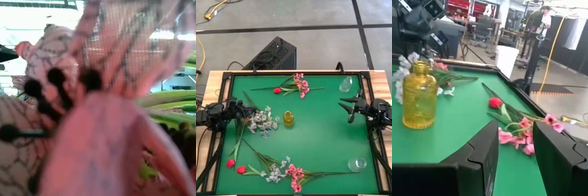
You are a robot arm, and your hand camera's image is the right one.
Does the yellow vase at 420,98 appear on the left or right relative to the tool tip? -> left
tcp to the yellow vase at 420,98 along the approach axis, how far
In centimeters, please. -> around 20.7 cm
